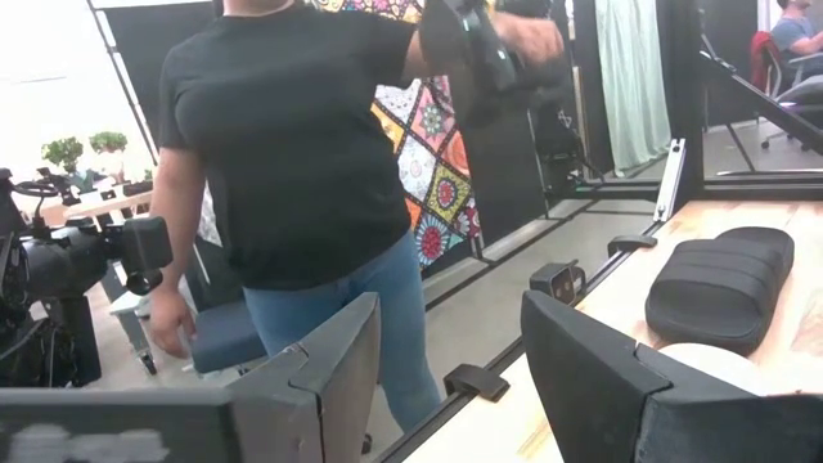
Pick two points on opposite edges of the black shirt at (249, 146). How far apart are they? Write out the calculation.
Physical span ≈ 37.2 cm
Edges: (160, 144), (392, 150)
Span in pixels = √((392 − 160)² + (150 − 144)²) = 232 px
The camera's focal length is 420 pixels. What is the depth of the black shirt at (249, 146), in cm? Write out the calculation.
Distance from the camera = focal length × physical span ÷ span in pixels = 420 × 37.2 ÷ 232 = 67.3 cm
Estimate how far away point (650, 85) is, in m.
3.454
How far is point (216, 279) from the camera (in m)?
1.593
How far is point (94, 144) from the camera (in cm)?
267.7
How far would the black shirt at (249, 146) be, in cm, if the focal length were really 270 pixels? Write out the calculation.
Distance from the camera = focal length × physical span ÷ span in pixels = 270 × 37.2 ÷ 232 = 43.3 cm
